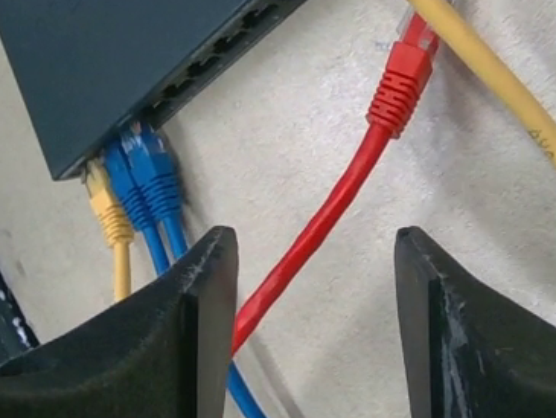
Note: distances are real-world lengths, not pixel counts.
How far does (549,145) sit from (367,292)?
8.5 cm

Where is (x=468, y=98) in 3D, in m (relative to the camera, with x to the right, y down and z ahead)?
(0.051, -0.030, 0.173)

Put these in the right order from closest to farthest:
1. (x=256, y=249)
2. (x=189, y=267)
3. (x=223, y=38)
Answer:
(x=189, y=267) → (x=223, y=38) → (x=256, y=249)

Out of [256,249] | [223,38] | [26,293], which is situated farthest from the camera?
[26,293]

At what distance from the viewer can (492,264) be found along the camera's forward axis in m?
0.18

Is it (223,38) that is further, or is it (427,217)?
(223,38)

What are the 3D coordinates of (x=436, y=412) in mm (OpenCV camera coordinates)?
(22, 28, 93)

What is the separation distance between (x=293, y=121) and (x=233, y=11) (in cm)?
4.1

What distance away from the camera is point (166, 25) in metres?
0.21

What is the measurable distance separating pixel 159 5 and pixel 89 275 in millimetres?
140

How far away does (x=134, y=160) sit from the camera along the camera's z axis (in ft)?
0.80

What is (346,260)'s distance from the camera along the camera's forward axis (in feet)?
0.69

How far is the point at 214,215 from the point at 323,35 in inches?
3.15

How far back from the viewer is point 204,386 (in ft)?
0.33

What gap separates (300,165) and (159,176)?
0.181 ft

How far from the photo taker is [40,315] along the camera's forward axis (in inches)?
13.23

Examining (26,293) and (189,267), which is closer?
(189,267)

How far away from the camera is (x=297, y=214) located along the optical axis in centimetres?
21.9

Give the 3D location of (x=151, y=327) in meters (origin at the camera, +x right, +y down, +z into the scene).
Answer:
(-0.017, 0.015, 0.090)

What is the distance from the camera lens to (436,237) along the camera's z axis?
0.19 m

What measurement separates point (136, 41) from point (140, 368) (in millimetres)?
164

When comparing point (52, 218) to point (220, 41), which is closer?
point (220, 41)

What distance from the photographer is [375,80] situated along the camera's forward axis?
0.19 meters
